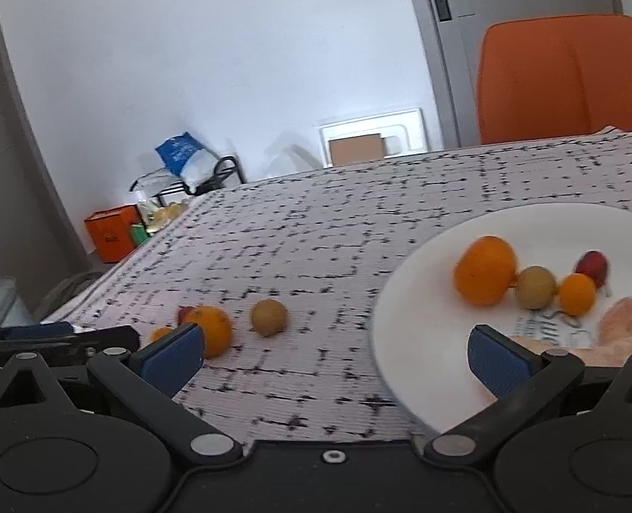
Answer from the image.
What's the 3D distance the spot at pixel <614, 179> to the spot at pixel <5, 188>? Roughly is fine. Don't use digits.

two hundred eighty-eight centimetres

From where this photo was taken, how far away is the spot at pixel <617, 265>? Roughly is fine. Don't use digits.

twenty-one centimetres

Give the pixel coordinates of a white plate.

<433, 250>

